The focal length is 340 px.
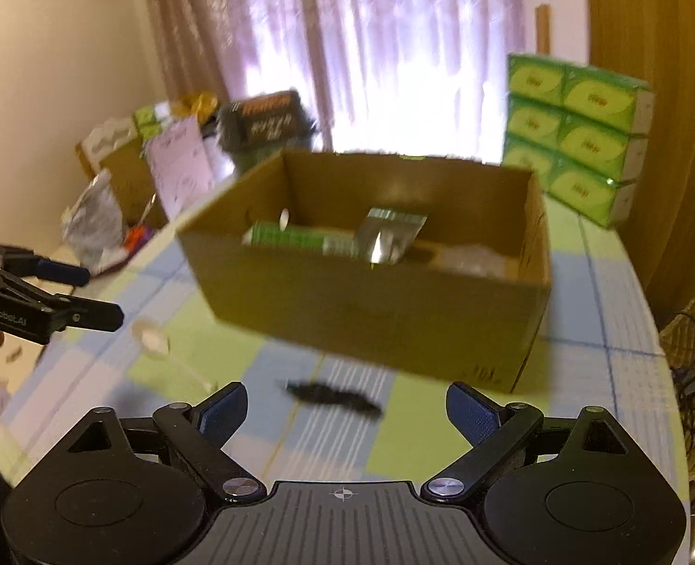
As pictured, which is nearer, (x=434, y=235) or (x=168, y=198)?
(x=434, y=235)

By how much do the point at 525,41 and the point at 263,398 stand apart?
1.48m

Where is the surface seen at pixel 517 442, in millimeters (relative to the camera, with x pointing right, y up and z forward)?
(38, -35, 66)

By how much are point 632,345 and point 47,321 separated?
0.51 metres

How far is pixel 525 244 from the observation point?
14.20 inches

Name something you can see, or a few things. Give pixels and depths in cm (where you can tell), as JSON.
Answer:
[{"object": "green tube", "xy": [297, 235]}, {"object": "clear plastic spoon", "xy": [157, 341]}, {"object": "open cardboard box", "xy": [367, 315], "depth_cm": 27.6}]

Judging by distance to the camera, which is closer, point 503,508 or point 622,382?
point 503,508

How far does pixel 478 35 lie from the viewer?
1045 millimetres

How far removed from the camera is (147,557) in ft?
0.11

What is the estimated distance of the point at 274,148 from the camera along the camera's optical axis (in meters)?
0.64

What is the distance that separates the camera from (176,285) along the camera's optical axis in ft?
1.49

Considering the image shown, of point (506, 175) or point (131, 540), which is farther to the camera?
point (506, 175)

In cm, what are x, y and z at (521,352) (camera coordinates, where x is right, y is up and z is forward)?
(13.2, -5.1, 23.7)

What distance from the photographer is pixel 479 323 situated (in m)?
0.23

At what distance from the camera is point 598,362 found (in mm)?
280

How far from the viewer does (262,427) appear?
0.28 m

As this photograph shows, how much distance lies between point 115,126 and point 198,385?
1.47 meters

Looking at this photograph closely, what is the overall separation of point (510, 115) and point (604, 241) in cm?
29.1
